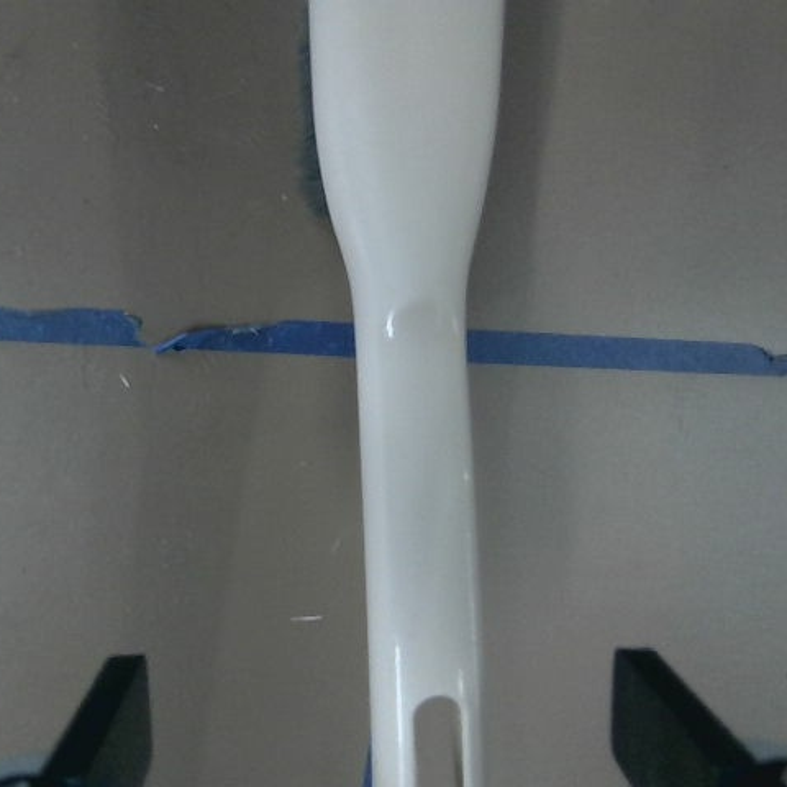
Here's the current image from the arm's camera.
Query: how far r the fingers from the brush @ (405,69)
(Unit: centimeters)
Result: roughly 12.2 centimeters
